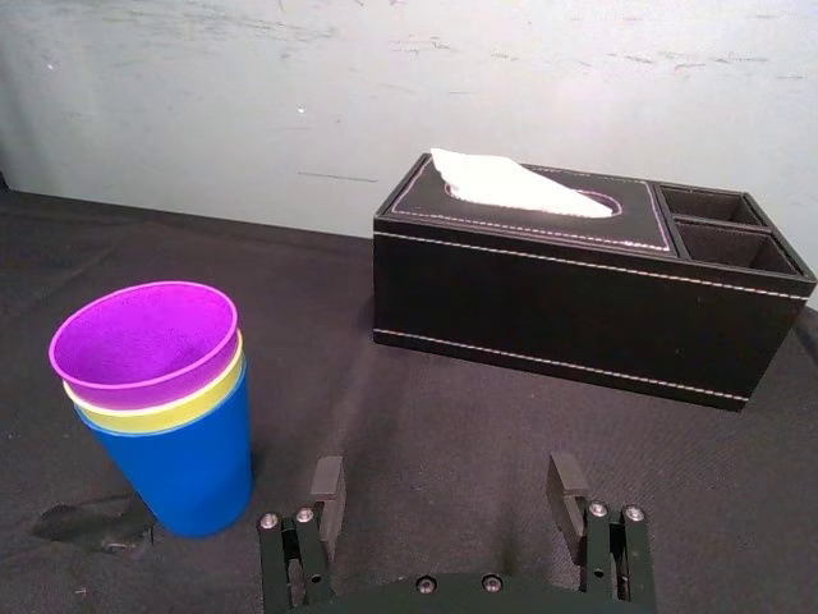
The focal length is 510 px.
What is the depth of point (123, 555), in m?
0.222
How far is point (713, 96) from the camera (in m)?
0.560
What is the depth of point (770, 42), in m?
0.523
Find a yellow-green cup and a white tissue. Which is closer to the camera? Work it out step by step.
Yellow-green cup: pixel (161, 409), depth ~ 17.1 cm
White tissue: pixel (513, 182), depth ~ 31.8 cm
Comparison: 17.1 < 31.8
Closer: yellow-green cup
